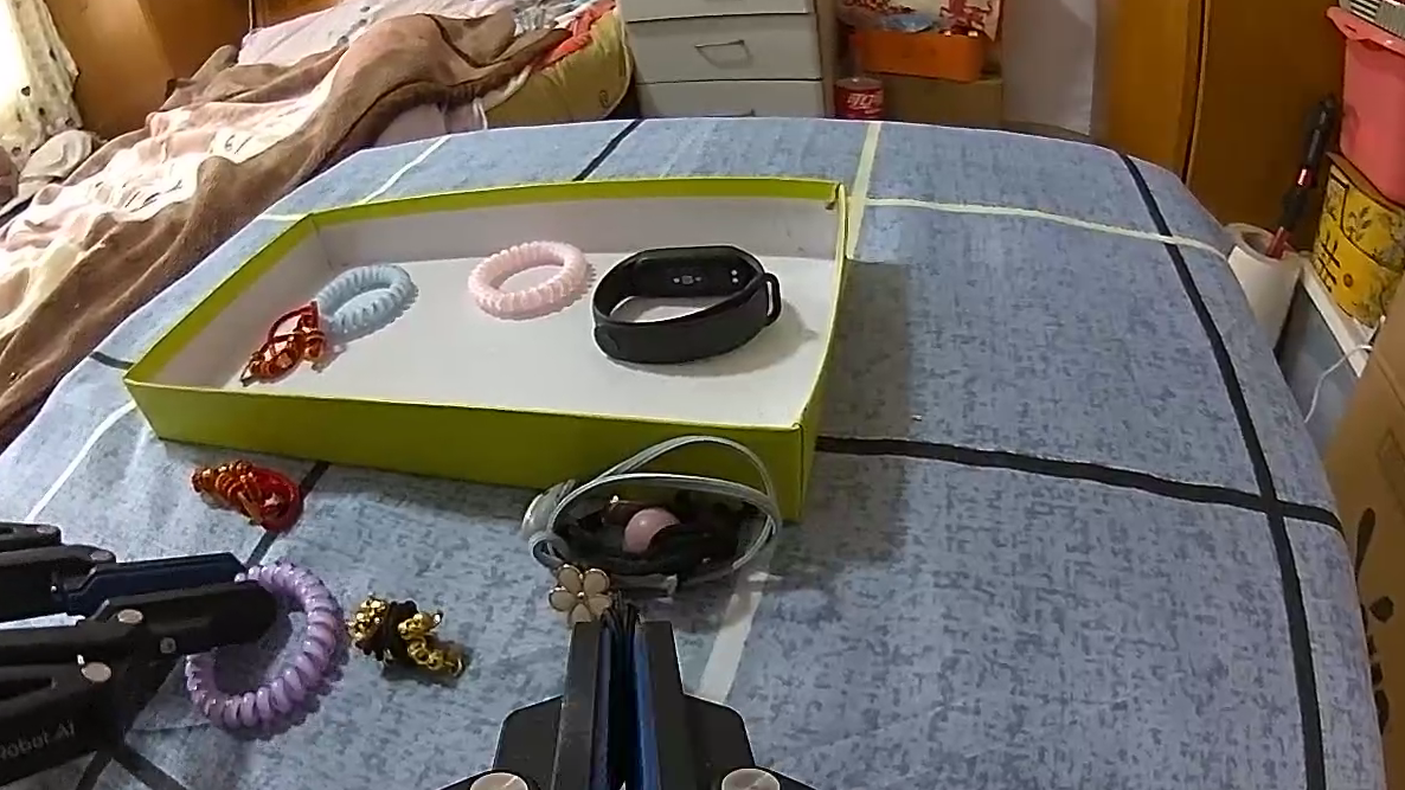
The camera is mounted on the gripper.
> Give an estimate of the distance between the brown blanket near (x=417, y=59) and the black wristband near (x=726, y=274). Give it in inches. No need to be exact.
about 36in
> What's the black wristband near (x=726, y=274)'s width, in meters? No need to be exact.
about 0.07m
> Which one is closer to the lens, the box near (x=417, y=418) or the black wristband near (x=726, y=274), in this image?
the box
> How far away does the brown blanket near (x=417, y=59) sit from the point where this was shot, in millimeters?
about 922mm
